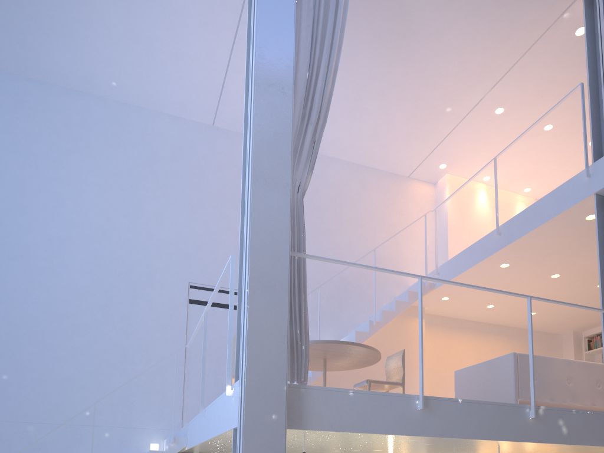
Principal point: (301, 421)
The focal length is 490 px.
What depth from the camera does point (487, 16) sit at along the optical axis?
111 inches

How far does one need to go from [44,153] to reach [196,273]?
1241 mm

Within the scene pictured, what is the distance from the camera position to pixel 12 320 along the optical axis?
3.10 m

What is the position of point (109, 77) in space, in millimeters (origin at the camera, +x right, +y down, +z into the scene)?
(-1303, -2328, 3283)

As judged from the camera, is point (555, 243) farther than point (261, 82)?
Yes

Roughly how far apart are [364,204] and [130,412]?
8.46ft

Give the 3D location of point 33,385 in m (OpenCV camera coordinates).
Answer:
(-1.71, -0.23, 3.10)

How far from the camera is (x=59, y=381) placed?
3155 mm

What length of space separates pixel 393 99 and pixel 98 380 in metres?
2.84

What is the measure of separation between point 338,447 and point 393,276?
2.13 metres

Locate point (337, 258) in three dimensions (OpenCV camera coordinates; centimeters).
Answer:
(29, -133, 396)

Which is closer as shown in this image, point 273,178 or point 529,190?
point 273,178

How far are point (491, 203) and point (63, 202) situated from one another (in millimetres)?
3538

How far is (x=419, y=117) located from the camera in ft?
11.8

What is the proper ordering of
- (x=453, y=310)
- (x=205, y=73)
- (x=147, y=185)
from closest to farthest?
(x=205, y=73)
(x=147, y=185)
(x=453, y=310)

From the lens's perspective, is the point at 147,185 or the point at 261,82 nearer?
the point at 261,82

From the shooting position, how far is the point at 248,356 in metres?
1.63

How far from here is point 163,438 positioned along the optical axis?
3339 millimetres

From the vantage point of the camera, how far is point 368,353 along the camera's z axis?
2533mm

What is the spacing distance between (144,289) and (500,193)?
3305 millimetres

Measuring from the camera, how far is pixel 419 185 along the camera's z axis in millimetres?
4325

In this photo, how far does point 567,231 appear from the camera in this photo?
2.91 m

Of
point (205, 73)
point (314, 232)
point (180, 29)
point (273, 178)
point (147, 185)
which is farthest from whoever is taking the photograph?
point (314, 232)
